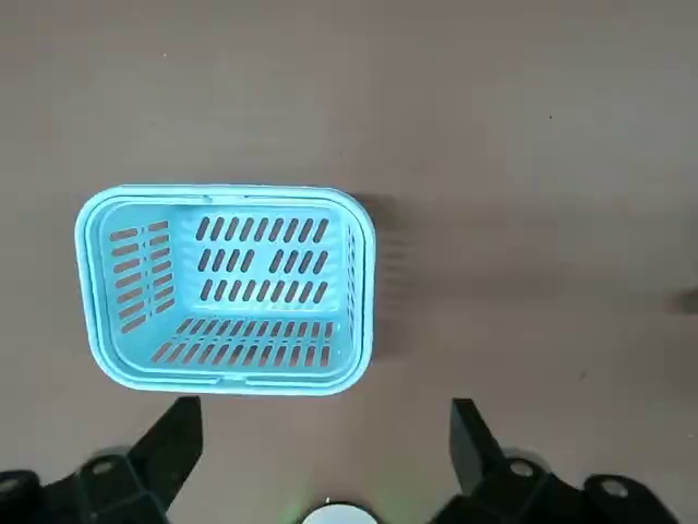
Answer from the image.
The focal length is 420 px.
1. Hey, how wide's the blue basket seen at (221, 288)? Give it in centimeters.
32.1
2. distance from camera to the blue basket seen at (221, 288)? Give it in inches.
25.5
